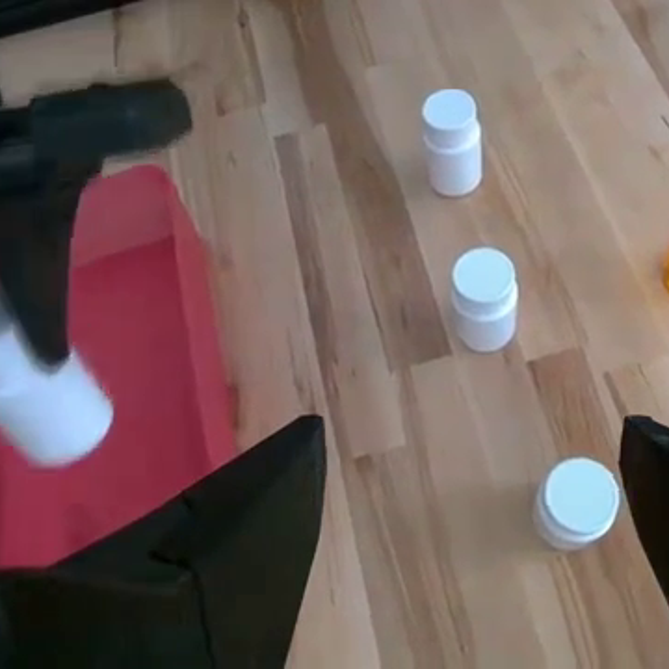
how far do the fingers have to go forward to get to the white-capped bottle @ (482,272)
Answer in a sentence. The approach depth from the fingertips to the white-capped bottle @ (482,272) is about 23.9 cm.
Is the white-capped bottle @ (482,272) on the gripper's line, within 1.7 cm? Nope.
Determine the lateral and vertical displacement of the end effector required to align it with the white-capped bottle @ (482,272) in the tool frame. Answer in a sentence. In the gripper frame, pointing the fingers straight at the white-capped bottle @ (482,272) calls for a shift of 2.1 cm to the right and 3.2 cm down.
